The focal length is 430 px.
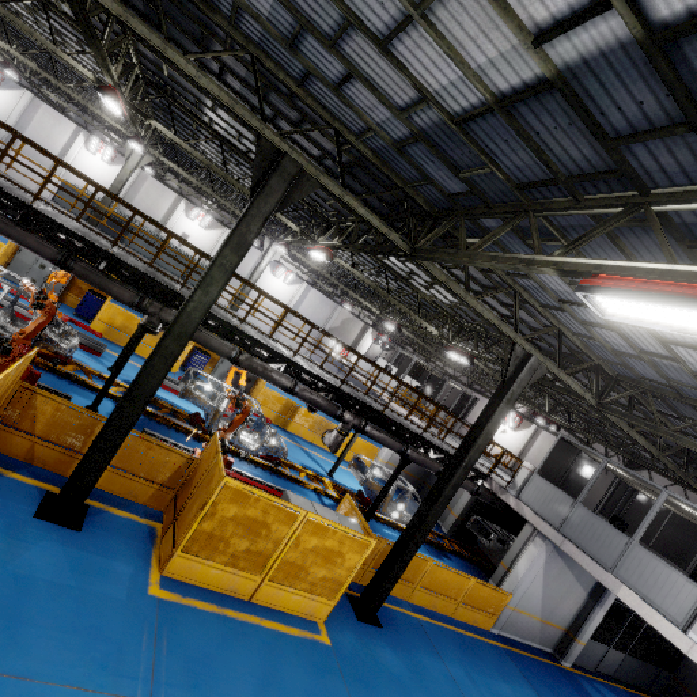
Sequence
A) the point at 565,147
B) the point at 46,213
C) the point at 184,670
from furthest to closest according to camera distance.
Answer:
1. the point at 46,213
2. the point at 184,670
3. the point at 565,147

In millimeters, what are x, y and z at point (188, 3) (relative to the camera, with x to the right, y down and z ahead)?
(-2858, -6142, 7548)

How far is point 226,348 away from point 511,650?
1381 cm

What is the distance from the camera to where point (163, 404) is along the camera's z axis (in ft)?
50.7

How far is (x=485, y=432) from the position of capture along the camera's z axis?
1125cm

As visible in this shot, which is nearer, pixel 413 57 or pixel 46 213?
pixel 413 57

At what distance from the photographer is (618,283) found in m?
4.67

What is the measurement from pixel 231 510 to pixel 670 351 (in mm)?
9350

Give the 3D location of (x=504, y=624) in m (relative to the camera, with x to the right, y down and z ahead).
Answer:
(5.45, 9.63, 15.53)

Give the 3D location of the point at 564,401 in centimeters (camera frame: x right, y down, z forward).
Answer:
(1103, 269, 2246)

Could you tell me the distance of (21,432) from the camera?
8.77m

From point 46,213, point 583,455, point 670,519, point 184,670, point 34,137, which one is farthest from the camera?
point 34,137

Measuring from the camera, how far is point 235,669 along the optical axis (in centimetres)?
752

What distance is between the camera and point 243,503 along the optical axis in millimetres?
8678

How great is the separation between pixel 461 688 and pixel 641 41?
1336cm

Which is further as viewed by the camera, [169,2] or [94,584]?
[169,2]

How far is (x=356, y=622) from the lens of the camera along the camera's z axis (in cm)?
1091

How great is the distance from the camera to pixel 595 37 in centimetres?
381

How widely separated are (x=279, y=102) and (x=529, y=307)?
8.14 meters

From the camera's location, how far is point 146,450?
974 centimetres

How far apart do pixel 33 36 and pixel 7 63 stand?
43.8 feet

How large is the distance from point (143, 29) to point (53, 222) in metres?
6.20

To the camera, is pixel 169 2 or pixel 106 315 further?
pixel 106 315
